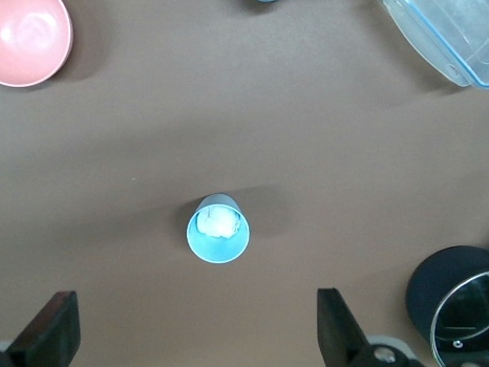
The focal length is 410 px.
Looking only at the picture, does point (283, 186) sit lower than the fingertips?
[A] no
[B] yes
A
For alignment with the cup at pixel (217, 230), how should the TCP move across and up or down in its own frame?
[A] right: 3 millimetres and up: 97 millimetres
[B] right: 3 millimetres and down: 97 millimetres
B
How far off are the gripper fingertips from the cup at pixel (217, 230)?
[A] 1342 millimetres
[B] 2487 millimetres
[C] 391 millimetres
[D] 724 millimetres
C
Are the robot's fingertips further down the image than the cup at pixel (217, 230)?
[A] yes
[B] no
A
